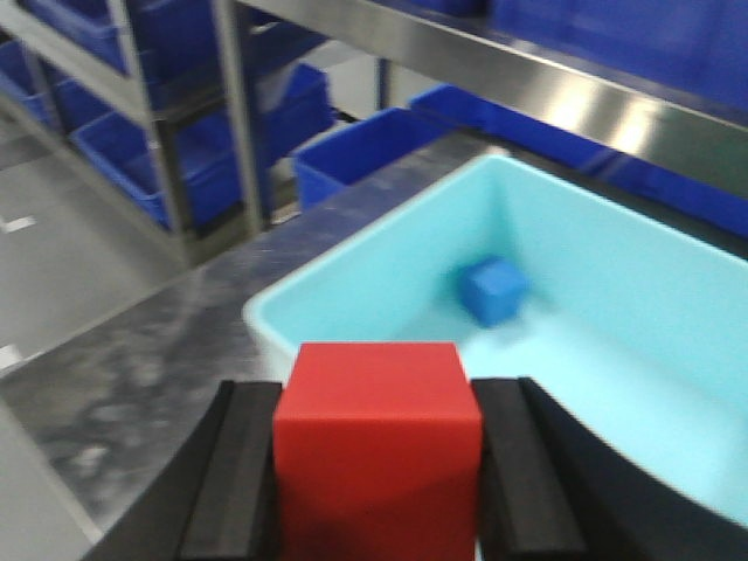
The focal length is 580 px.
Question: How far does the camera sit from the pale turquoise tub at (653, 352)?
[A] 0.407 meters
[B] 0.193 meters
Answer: [A] 0.407 meters

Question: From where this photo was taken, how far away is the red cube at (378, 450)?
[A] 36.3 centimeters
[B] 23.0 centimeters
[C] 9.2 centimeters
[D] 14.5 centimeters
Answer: [C] 9.2 centimeters

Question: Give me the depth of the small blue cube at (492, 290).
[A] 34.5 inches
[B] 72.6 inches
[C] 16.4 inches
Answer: [C] 16.4 inches

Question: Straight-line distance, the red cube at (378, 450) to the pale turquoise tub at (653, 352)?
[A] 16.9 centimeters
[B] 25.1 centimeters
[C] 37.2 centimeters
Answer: [C] 37.2 centimeters

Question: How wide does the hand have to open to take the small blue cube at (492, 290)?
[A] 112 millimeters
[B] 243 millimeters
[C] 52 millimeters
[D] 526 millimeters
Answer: [C] 52 millimeters

